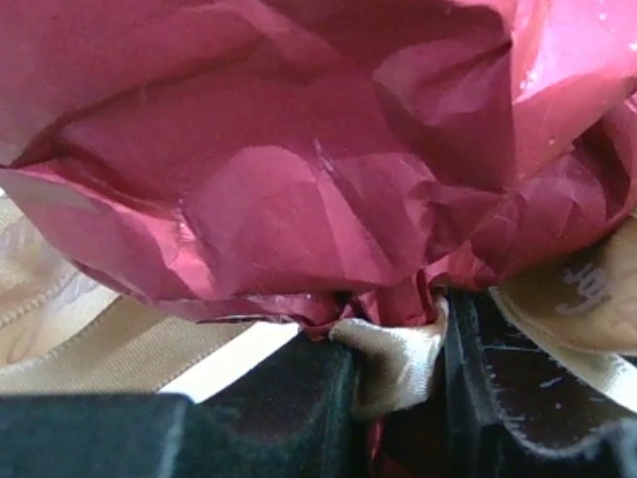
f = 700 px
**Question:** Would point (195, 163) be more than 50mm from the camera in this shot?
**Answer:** yes

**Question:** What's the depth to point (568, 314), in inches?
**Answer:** 4.1in

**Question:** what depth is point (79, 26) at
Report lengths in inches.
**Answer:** 2.8in

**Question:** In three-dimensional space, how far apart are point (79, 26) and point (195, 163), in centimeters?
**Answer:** 2.3cm

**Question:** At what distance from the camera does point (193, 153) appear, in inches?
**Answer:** 3.4in

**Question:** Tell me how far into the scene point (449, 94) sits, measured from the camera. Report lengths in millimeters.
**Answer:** 74mm

